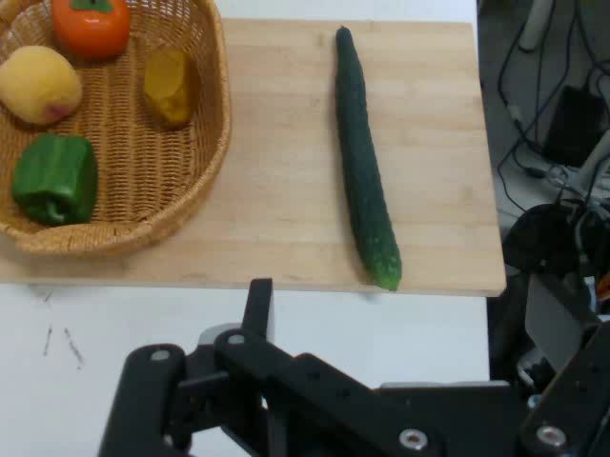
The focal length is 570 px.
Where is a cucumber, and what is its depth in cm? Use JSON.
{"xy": [367, 162], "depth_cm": 59.3}
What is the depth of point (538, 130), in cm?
139.4
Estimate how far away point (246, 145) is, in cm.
63.6
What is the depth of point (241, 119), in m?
0.653
